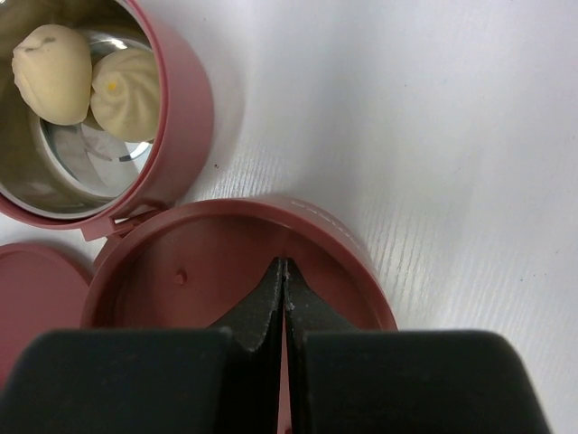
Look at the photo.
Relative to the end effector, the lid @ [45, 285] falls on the left.
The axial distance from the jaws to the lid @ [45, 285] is 5.9cm.
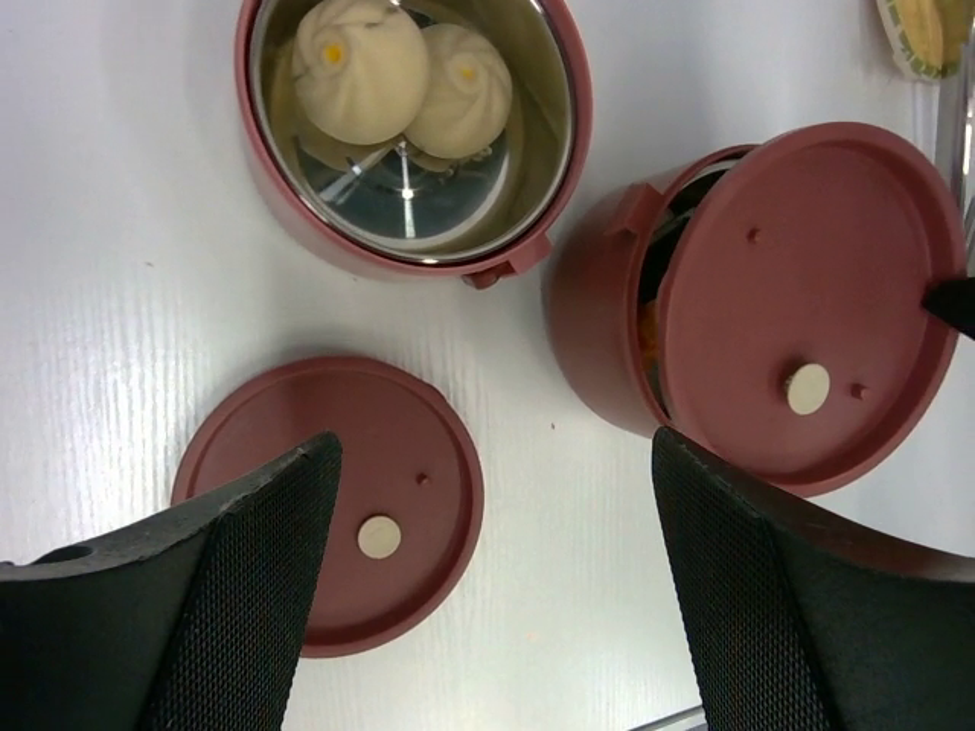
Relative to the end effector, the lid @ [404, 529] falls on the left.
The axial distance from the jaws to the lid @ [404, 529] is 5.0cm.
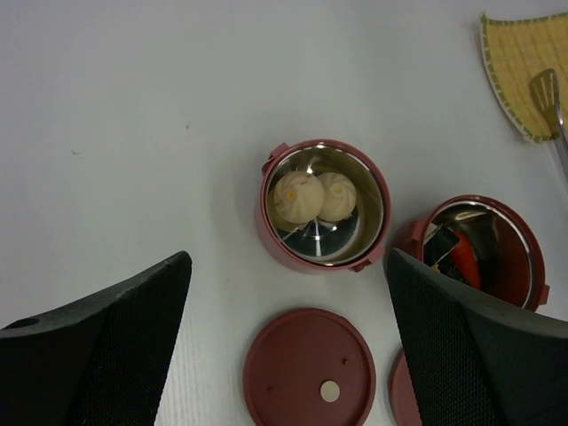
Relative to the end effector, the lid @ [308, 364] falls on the right.
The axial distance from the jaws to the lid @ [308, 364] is 3.6cm.
